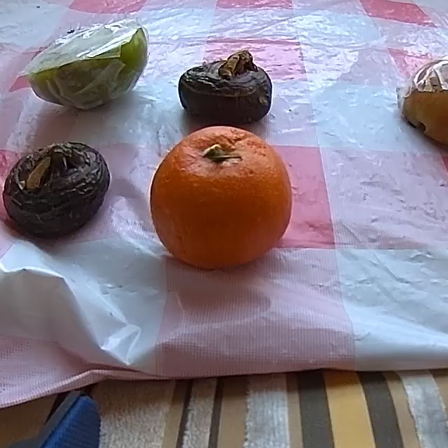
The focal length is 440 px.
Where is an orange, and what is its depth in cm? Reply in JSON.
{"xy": [219, 187], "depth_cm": 11.5}
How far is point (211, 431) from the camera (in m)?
0.11
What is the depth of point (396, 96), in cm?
21.1
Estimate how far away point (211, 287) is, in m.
0.13
